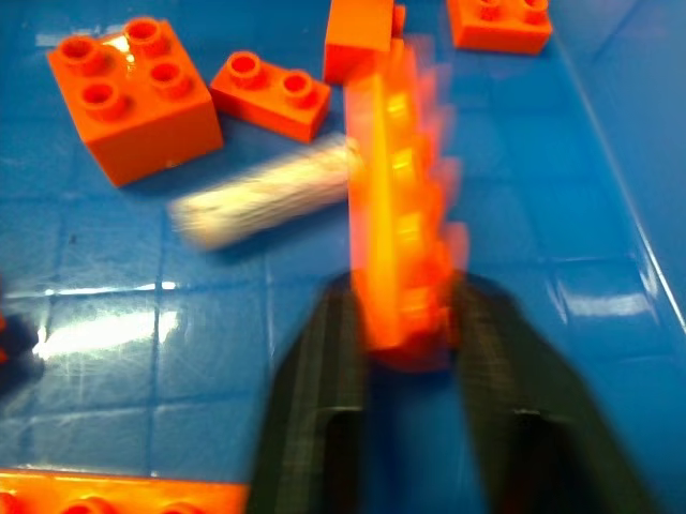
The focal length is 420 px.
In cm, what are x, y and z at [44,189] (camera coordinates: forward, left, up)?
(11.6, 8.1, 1.9)

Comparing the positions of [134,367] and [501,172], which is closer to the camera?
[134,367]

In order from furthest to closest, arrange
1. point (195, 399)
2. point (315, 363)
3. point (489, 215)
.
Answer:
1. point (489, 215)
2. point (195, 399)
3. point (315, 363)

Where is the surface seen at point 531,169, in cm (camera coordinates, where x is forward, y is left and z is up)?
(13.1, -6.0, 2.7)

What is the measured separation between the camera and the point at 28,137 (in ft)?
0.40

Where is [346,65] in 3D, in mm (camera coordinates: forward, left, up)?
(134, -3, 61)

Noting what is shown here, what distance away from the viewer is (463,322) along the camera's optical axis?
81 millimetres

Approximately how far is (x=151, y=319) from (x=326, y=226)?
0.166ft

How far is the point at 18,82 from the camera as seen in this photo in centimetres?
13.0

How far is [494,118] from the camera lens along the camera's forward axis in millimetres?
140

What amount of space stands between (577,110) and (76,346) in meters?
0.17

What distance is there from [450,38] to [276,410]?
0.15 meters

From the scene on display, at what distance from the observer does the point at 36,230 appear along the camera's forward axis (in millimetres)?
111

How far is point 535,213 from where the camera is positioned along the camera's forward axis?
0.12 m

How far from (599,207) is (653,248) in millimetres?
18

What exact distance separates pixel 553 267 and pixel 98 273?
0.12 m

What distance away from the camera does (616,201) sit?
5.05 inches

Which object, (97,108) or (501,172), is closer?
(97,108)

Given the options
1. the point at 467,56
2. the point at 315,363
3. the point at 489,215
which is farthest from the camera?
the point at 467,56

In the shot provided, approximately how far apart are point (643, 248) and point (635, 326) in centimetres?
2.5

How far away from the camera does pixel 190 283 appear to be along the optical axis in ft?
0.35

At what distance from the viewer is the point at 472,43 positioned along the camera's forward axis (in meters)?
0.15

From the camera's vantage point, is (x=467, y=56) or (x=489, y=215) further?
(x=467, y=56)
